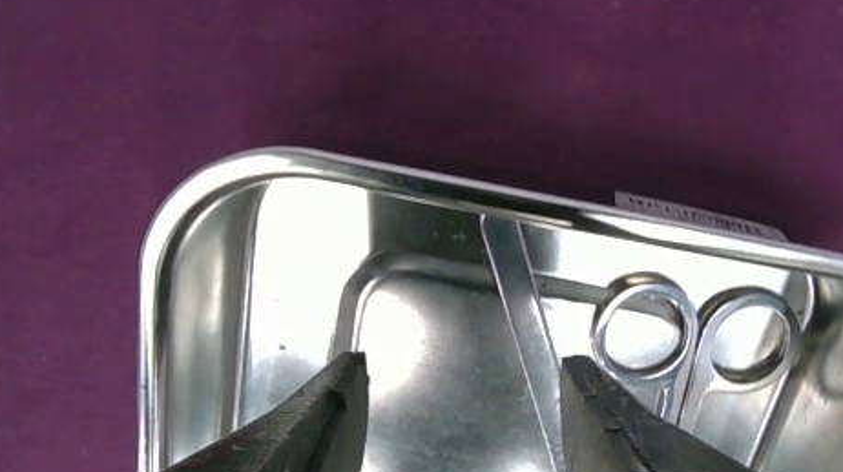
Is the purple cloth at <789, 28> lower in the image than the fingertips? No.
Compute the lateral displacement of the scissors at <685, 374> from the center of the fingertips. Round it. Right 6 cm.
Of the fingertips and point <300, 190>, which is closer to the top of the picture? Point <300, 190>.
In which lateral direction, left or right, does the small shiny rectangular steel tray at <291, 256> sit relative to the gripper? Left.
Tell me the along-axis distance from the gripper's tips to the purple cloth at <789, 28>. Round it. 6 cm.
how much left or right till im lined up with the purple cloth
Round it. Right 7 cm.
